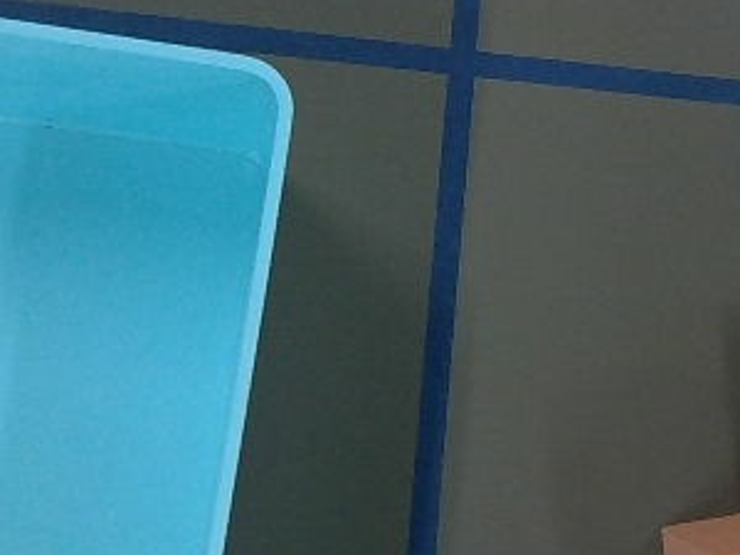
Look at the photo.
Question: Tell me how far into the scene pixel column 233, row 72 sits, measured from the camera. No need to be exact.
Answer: 320 millimetres

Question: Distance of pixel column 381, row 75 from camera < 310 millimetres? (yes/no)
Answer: no

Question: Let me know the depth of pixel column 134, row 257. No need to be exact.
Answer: 409 millimetres

